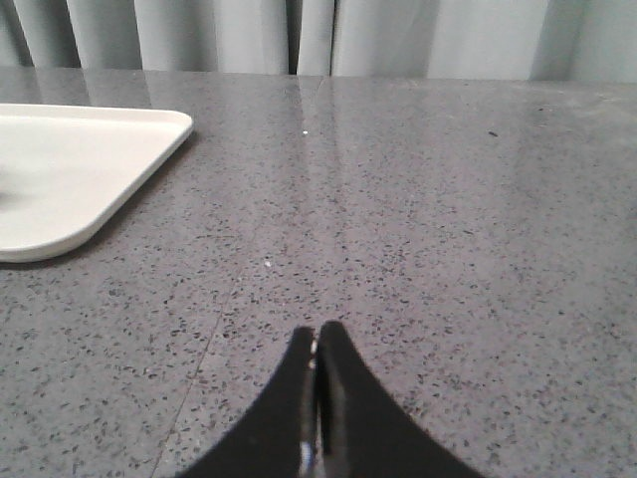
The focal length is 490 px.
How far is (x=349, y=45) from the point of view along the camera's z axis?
1.904ft

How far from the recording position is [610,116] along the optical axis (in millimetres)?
467

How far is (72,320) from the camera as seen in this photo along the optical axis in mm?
222

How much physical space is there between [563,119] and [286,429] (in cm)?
46.7

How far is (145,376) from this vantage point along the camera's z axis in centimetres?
19.4

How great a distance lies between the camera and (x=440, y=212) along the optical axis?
0.307 m

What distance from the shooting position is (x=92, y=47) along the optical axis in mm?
631

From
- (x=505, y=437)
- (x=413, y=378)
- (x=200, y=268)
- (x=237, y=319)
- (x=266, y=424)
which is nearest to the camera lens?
(x=266, y=424)

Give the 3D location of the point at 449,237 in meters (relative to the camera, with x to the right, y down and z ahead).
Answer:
(0.077, 0.006, 0.282)

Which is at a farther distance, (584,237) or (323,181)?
(323,181)

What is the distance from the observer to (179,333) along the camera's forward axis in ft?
0.704

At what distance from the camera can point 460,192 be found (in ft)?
1.084

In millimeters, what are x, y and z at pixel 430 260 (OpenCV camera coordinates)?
(62, 18, 262)

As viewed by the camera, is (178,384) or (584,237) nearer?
(178,384)

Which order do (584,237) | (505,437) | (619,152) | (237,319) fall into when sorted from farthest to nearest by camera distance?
(619,152), (584,237), (237,319), (505,437)

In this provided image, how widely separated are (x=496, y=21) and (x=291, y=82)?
0.807ft

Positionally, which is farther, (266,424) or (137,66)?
(137,66)

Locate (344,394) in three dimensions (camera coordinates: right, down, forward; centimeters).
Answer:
(0.5, 2.8, 8.3)

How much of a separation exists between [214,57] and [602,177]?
0.482 m

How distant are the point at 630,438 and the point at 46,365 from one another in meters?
0.220

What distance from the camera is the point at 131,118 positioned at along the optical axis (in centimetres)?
43.1

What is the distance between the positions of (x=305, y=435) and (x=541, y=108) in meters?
0.496

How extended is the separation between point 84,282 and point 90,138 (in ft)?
0.663
